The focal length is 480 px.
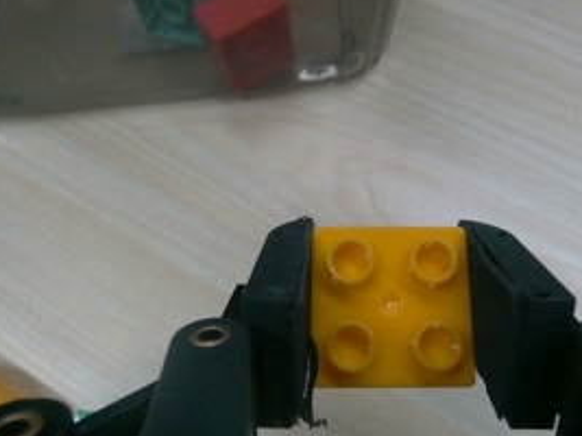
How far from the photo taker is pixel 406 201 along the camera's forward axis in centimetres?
18.5

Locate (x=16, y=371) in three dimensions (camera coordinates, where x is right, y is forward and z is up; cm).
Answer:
(-9.3, 17.2, -5.3)

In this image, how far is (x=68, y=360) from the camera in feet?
0.562

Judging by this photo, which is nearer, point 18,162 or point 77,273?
point 77,273

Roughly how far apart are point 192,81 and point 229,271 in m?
0.080

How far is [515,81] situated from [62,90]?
192 mm

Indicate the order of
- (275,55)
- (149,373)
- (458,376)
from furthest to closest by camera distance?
(275,55)
(149,373)
(458,376)

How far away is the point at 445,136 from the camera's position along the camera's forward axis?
197mm

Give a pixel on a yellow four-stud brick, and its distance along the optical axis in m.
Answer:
[391,304], 0.093 m

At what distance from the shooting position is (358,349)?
3.62 inches

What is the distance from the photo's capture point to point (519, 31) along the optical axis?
218 millimetres

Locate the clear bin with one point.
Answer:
(49,68)

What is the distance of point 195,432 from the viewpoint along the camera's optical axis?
0.053 meters

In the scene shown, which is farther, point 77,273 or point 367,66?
point 367,66

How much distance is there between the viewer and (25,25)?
16.5 centimetres

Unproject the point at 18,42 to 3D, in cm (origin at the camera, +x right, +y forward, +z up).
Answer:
(-9.1, 17.2, 5.9)

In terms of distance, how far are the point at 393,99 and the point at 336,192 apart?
0.175 ft

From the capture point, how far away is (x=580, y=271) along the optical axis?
166mm

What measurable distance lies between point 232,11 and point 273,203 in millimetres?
70
